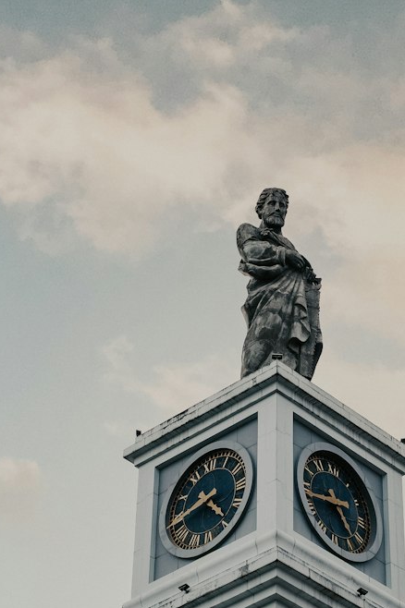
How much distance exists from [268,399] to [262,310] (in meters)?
4.42

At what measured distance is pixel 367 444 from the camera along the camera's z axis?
45.7 metres

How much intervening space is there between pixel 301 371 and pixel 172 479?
4.79 meters

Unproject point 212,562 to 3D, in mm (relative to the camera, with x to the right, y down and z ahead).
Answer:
(245, 6518, 42081)

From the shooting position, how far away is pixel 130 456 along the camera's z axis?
46.7 m

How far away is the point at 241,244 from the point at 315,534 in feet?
33.9

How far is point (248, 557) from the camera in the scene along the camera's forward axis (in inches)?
1610

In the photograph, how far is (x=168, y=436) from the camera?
151 feet

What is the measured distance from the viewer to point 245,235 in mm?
49308

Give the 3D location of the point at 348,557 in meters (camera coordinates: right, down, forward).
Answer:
(3.76, 6.57, 43.02)

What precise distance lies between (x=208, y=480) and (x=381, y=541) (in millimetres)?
4942

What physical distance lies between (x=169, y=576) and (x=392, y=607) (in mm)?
5841

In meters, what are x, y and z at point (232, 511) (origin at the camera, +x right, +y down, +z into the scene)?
(0.77, 5.34, 42.90)

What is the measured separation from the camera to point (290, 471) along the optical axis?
42809mm

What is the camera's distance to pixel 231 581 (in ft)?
132

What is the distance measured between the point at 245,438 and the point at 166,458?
2750 millimetres

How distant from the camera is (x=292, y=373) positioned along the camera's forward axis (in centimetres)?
4431

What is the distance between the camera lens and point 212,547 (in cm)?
4271
